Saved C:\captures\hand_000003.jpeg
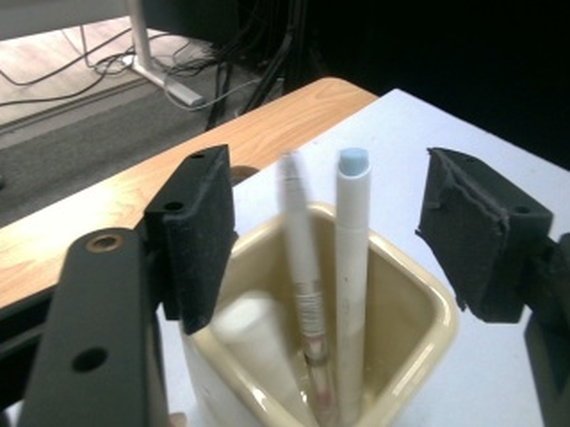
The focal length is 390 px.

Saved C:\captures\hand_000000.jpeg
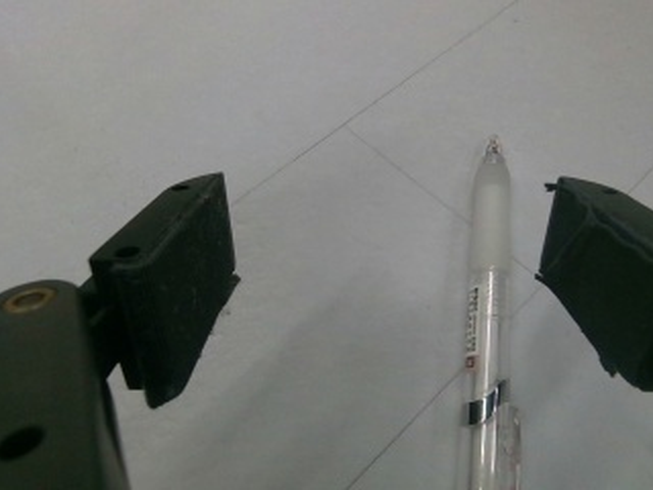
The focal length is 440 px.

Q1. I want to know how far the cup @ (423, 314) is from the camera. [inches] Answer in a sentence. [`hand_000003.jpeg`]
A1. That's 5.8 inches.

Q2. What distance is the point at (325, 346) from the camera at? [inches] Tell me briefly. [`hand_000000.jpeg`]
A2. Looks like 5.1 inches.

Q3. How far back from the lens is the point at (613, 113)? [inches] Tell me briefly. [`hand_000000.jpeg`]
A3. 6.1 inches.

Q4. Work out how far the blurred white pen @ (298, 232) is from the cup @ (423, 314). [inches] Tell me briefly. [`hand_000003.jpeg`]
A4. roughly 2.3 inches

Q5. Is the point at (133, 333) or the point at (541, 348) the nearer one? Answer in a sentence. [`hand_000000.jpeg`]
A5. The point at (133, 333) is nearer.

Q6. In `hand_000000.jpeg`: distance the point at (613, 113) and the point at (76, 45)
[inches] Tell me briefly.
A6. Looks like 9.4 inches.

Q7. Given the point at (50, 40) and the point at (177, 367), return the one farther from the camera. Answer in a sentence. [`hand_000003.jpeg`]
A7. It's the point at (50, 40).

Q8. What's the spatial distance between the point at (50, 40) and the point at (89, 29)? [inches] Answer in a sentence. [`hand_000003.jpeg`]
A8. They're about 8.4 inches apart.

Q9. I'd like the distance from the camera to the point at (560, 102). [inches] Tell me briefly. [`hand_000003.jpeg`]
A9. Roughly 37.8 inches from the viewpoint.

